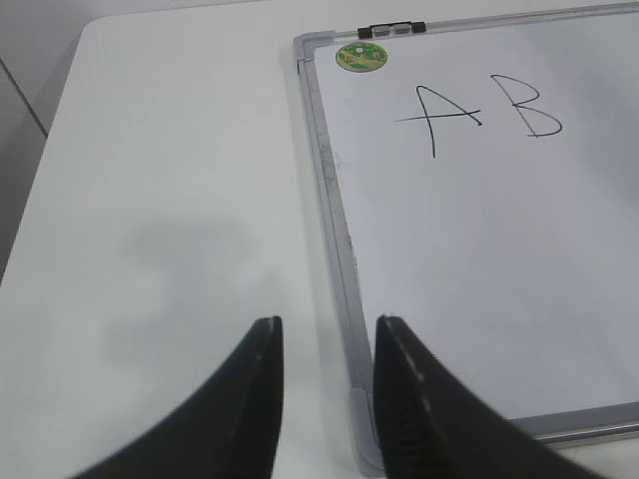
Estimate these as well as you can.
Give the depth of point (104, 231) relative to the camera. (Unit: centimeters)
39.7 cm
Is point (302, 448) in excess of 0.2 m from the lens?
yes
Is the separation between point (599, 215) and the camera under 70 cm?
yes
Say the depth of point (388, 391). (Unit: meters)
0.099 m
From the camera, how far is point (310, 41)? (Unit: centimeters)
57.6 cm
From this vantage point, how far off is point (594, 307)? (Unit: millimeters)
358 mm
